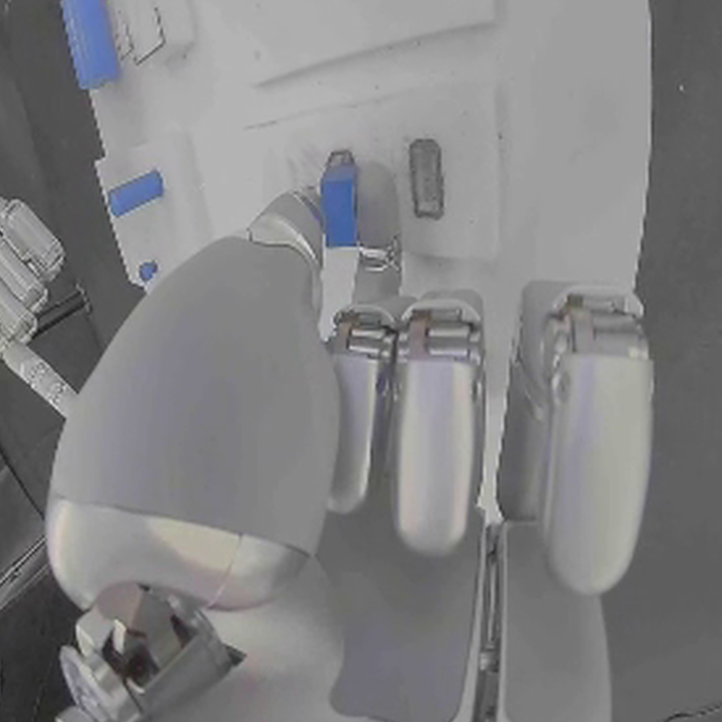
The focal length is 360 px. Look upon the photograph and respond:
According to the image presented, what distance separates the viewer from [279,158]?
0.148 meters

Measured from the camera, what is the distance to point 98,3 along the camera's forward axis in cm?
14.4

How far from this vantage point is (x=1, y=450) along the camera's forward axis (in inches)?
27.42

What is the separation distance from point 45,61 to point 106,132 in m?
0.204

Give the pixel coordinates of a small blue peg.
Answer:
(342, 190)

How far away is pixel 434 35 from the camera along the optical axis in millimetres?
100

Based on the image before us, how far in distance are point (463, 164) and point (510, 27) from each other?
4.0 cm

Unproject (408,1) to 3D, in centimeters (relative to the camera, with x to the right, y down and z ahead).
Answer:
(2.0, -9.1, 9.1)

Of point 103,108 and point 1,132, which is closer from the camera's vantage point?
point 103,108

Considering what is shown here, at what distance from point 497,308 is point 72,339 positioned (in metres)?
1.121

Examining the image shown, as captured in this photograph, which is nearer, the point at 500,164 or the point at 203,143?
the point at 500,164

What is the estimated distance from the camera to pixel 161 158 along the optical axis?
187mm

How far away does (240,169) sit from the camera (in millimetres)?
175

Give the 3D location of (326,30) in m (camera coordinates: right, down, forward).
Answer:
(-0.009, -0.097, 0.107)

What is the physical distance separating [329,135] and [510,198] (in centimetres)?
7.4

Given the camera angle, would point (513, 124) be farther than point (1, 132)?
No

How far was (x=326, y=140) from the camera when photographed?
5.25 inches

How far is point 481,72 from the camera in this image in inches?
3.94
